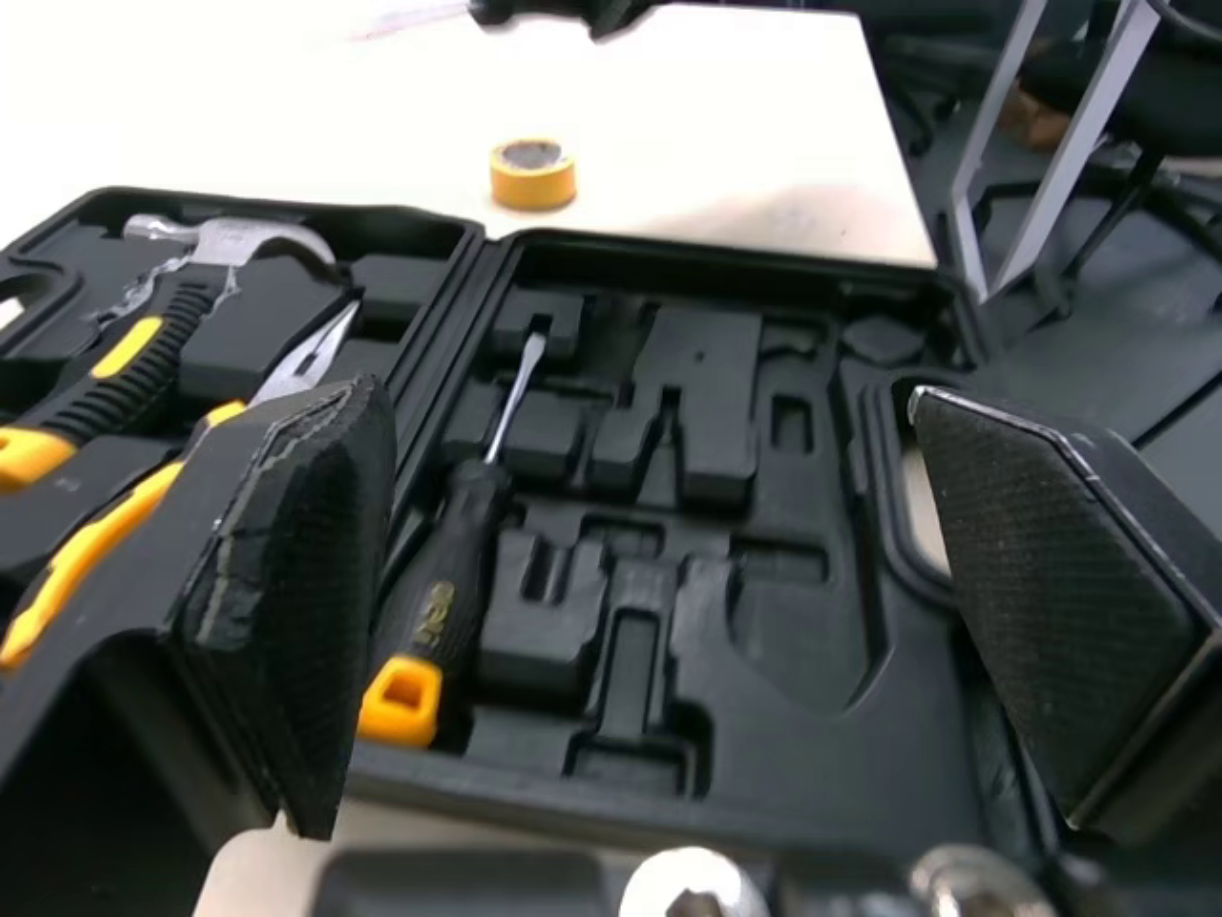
How wide is the yellow tape roll, so I know how far to open the claw? [meters] Digits only. Answer: 0.044
Tell me the distance from the camera to the yellow tape roll. [meters] Digits only. Answer: 0.389
I'd like the distance from the camera to the screwdriver. [meters] Digits only. Answer: 0.191
distance from the yellow tape roll to the screwdriver? [meters] Digits only. Answer: 0.269
